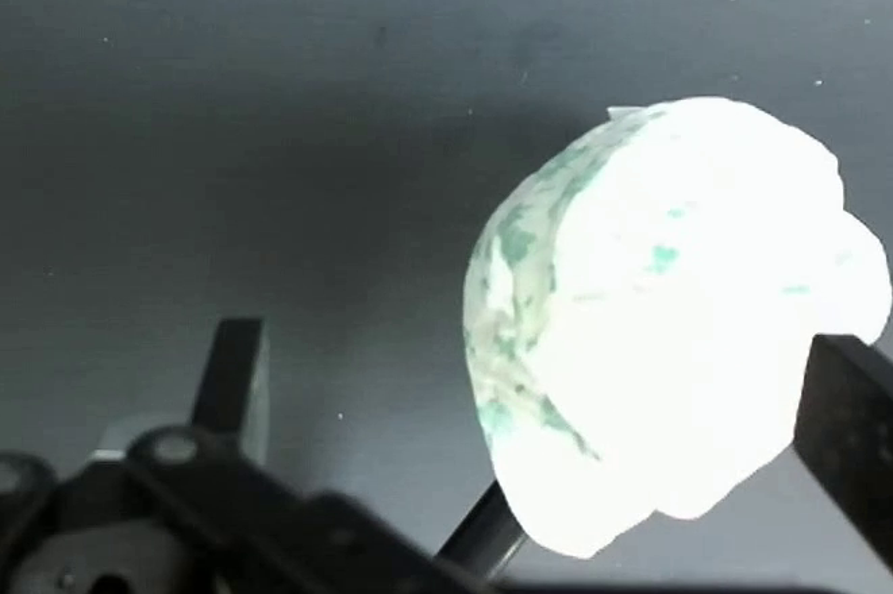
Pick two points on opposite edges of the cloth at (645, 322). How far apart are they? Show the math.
True span ≈ 13.5 cm
Edges: (488, 448), (838, 168)
Span in pixels = sqrt((838 - 488)^2 + (448 - 168)^2) = 448 px
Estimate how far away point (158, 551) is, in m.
0.113
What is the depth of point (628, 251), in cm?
25.1
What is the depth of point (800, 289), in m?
0.264
